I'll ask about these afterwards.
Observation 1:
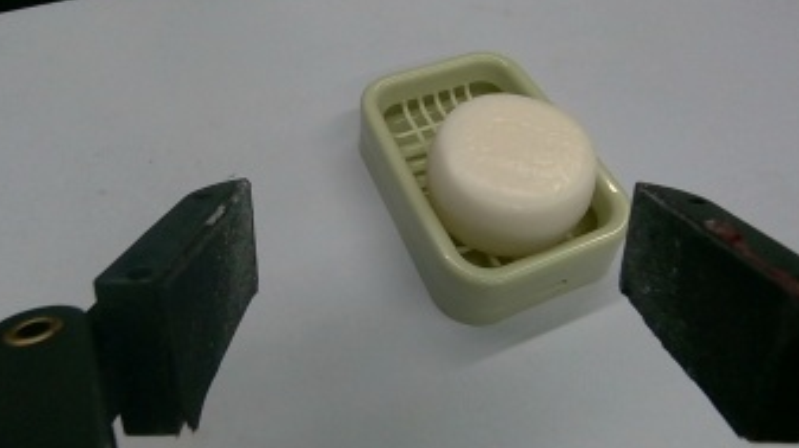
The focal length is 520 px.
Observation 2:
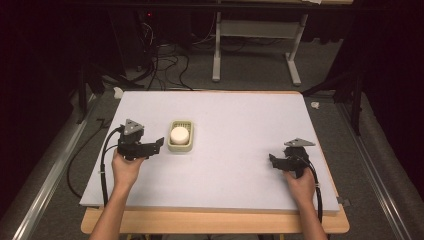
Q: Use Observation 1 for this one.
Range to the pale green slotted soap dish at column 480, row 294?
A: 0.190 m
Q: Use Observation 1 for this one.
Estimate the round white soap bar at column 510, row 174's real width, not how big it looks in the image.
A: 0.063 m
